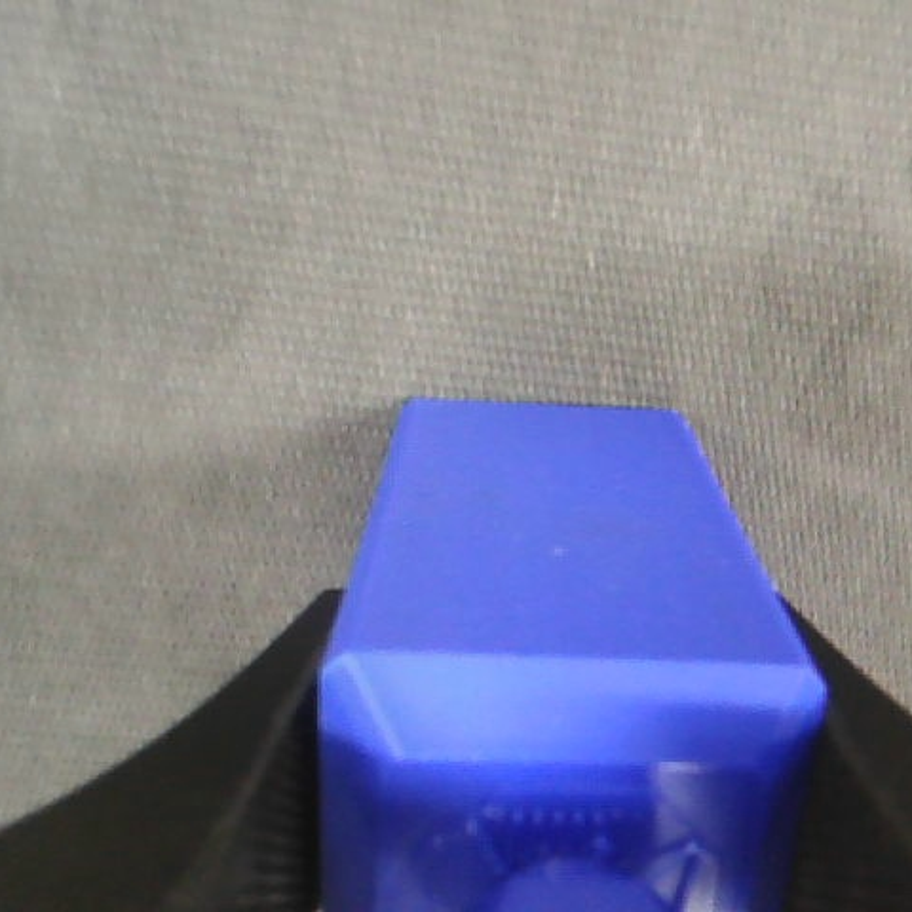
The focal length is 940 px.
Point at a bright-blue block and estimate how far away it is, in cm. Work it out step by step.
Location: (574, 692)
Edges: (327, 655), (806, 655)
Size in the image = 806 - 327 = 479 px
Actual size ≈ 4.5 cm
Depth = focal length · actual size / size in the image = 940 · 4.5 / 479 = 8.8 cm
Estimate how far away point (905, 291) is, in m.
0.158
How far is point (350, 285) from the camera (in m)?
0.152
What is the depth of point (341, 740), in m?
0.085
